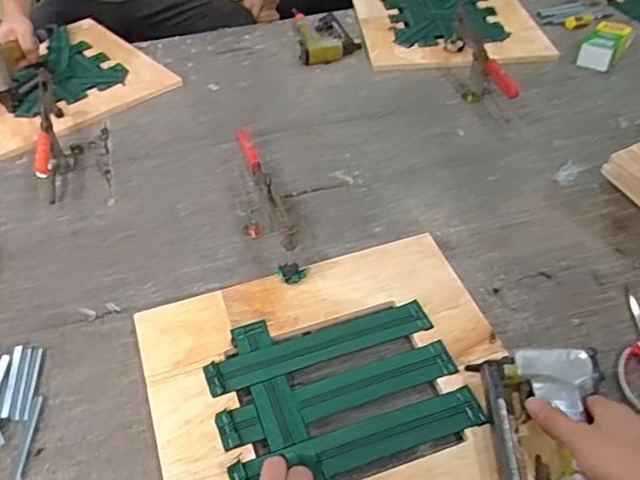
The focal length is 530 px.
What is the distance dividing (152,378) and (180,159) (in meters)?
0.448

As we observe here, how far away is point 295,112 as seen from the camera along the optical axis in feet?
3.786

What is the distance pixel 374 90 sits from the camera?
116.3 centimetres

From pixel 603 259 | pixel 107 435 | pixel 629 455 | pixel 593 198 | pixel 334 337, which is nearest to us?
pixel 629 455

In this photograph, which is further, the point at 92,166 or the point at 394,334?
the point at 92,166

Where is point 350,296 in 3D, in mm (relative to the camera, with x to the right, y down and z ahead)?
(41, 78, 743)

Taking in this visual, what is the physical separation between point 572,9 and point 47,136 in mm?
1265

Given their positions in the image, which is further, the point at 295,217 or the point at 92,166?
the point at 92,166

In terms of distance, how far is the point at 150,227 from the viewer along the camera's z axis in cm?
85.6

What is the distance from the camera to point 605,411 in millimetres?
546

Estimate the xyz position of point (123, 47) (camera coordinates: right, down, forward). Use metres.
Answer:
(-0.465, -0.454, 1.245)

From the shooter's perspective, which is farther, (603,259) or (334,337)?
(603,259)

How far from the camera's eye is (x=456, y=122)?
3.440 ft

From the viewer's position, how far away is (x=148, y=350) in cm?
67.6

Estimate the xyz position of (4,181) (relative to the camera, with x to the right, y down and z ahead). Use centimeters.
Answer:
(-56.8, -10.5, 93.5)

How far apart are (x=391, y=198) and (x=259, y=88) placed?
0.474 m

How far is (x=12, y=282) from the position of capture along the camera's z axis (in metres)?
0.776

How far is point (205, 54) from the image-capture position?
4.110 ft

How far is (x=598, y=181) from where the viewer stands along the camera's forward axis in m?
0.905

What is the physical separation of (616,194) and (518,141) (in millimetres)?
192

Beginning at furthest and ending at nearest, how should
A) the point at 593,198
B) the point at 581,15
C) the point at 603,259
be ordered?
the point at 581,15
the point at 593,198
the point at 603,259

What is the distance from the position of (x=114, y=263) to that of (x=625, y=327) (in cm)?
72.2

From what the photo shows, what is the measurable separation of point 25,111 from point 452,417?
0.994 m
